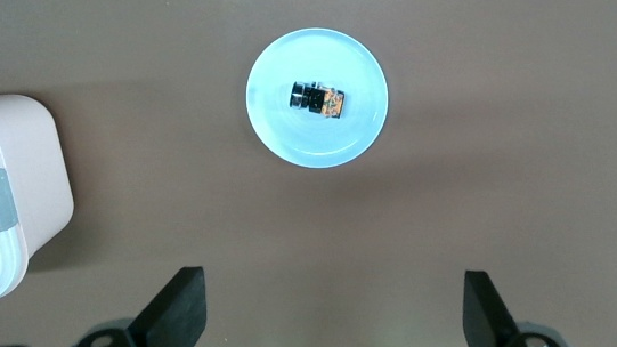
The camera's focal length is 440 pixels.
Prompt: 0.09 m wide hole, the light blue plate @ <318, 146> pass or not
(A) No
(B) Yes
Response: A

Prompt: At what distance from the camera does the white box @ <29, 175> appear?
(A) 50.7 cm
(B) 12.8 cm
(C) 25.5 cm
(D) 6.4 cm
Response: A

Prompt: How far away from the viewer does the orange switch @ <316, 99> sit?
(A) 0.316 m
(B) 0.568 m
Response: B

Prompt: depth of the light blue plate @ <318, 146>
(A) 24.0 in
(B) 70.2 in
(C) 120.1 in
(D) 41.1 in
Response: A

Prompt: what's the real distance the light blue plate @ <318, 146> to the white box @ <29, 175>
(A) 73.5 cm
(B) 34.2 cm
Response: B

